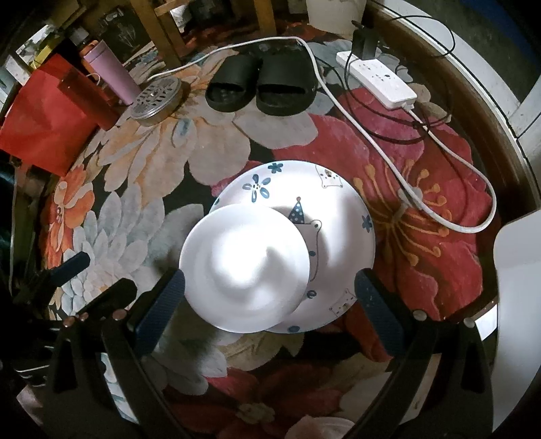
In this image, the depth of the point at 145,178 is roughly 33.4 centimeters.
Seen from the camera, the point at 321,164 lies at a depth of 29.0 centimeters.
From the lens, the point at 324,303 is about 20.2 centimeters away.
The depth of the point at 177,212 is 30.3 centimeters.
The camera is separated from the point at 401,293 by 22.0 centimeters.
Looking through the camera, the point at 214,278 is about 17.5 centimeters away.
The depth of the point at 366,374 is 19.2 centimeters.
